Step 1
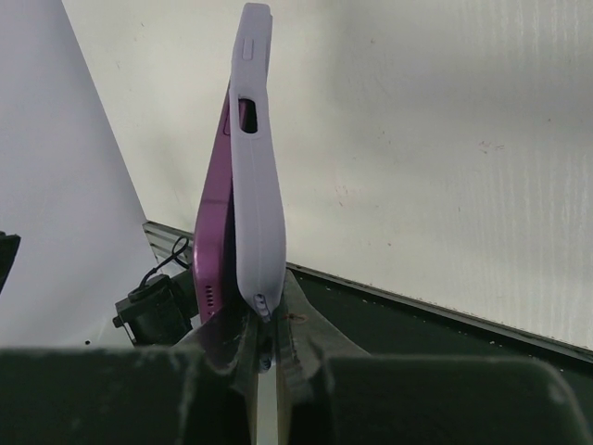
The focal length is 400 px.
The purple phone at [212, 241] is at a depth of 0.098 metres.
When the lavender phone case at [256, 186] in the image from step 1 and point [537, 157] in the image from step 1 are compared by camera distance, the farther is point [537, 157] in the image from step 1.
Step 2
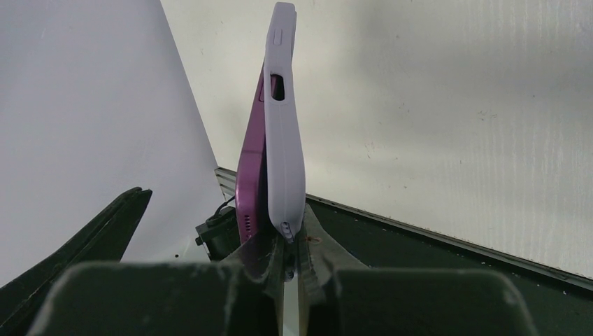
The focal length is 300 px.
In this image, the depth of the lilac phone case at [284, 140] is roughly 0.101 metres.
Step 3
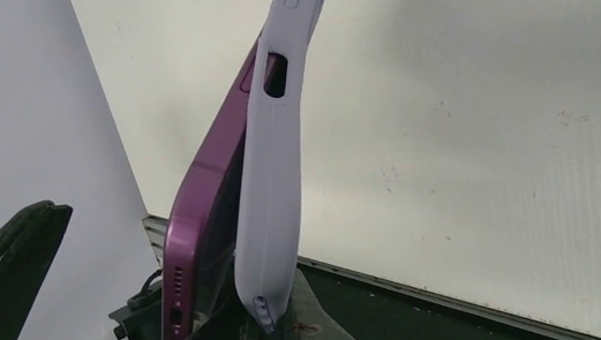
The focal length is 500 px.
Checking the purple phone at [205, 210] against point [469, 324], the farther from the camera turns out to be point [469, 324].
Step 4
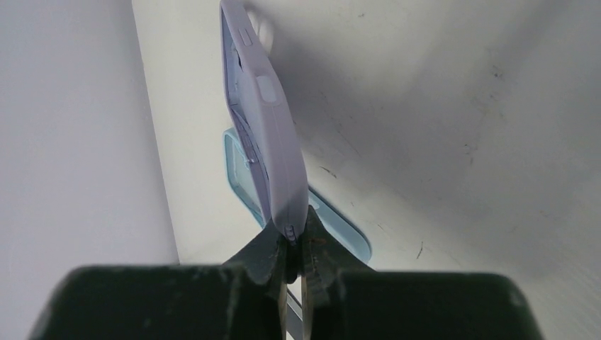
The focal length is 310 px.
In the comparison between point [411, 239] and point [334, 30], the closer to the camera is point [334, 30].
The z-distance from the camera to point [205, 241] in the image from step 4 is 0.522 metres.
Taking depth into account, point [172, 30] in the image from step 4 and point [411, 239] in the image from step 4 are 0.252 metres apart.
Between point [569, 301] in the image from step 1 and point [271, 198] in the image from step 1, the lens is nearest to point [271, 198] in the image from step 1.
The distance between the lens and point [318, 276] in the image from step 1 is 0.374 metres.
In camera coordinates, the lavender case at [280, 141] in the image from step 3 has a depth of 0.103 metres.
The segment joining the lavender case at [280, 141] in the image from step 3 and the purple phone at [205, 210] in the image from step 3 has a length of 0.021 metres.
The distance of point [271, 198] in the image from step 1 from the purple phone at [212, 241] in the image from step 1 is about 0.018 metres.
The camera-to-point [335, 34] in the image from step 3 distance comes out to 0.312 metres.
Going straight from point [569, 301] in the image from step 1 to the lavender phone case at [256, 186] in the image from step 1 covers 0.188 metres.
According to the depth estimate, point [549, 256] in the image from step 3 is 0.243 metres from the camera.
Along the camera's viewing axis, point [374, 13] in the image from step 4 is 0.122 metres out.
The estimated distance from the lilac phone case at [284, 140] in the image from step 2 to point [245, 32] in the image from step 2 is 0.375 metres.
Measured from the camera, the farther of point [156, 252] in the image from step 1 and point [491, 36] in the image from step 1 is point [156, 252] in the image from step 1.
